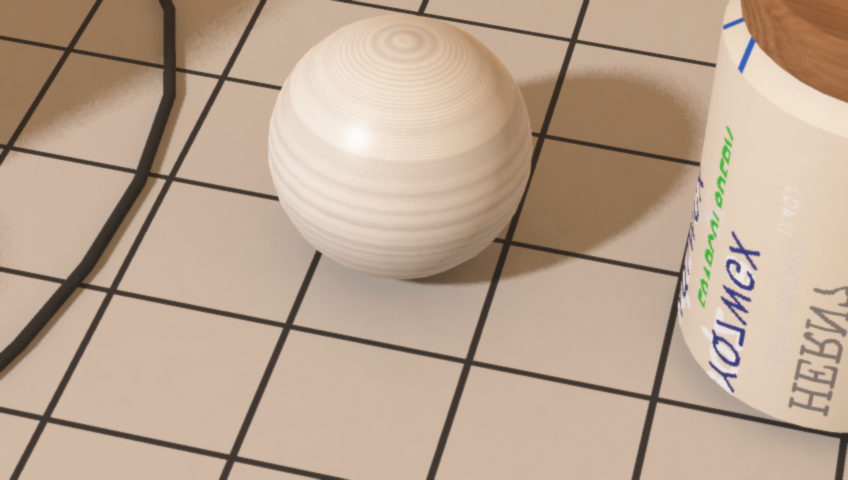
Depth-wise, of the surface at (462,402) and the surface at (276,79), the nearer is the surface at (462,402).
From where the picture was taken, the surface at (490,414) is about 21 inches away.
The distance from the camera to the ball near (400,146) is 20 inches.
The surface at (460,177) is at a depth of 21 inches.
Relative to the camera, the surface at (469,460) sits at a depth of 20 inches.
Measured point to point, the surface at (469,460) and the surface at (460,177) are 3 inches apart.
